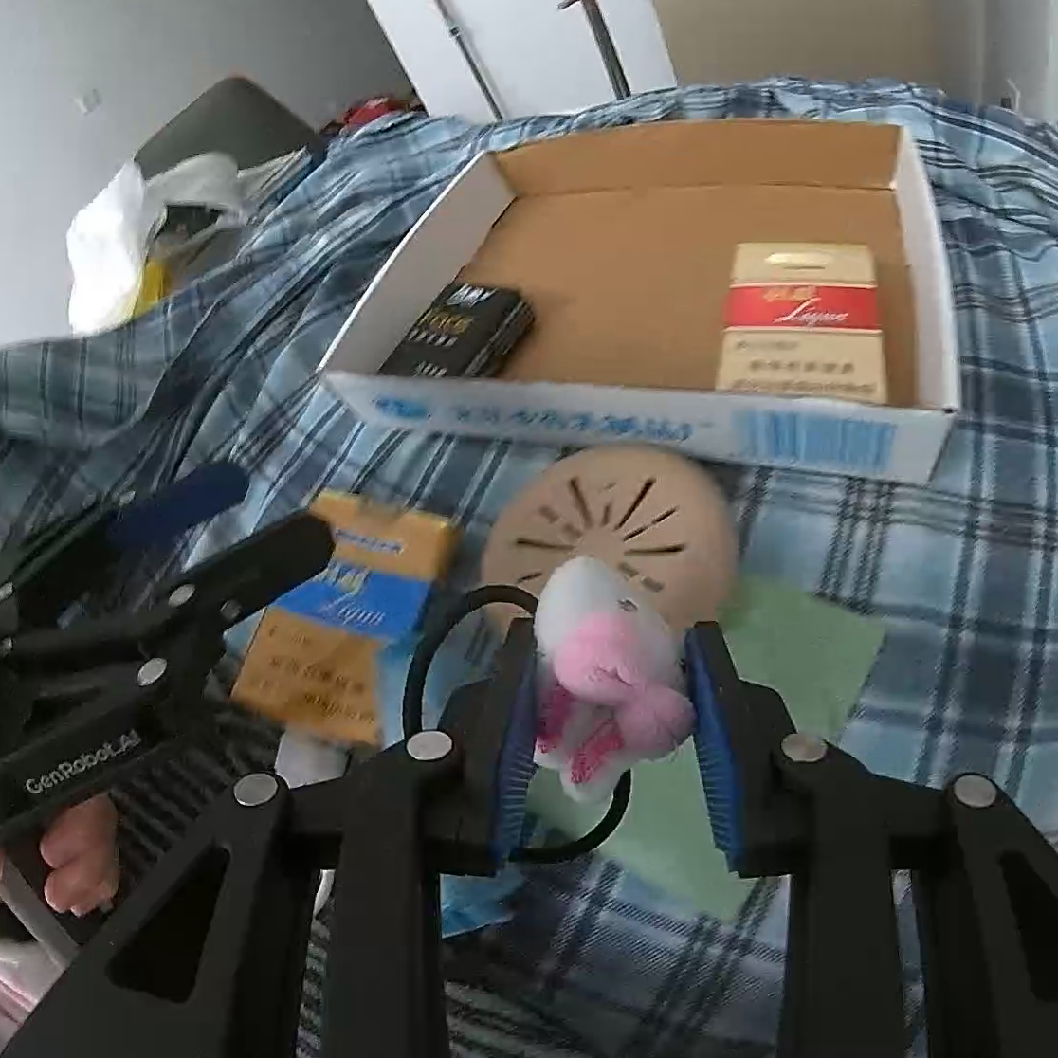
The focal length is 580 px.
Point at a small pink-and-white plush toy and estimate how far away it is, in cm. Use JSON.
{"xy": [616, 707], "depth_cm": 9.7}
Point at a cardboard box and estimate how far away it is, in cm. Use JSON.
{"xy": [616, 232], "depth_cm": 28.4}
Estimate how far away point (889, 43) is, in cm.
71.9
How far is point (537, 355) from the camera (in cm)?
25.1
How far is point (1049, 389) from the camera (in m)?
0.174
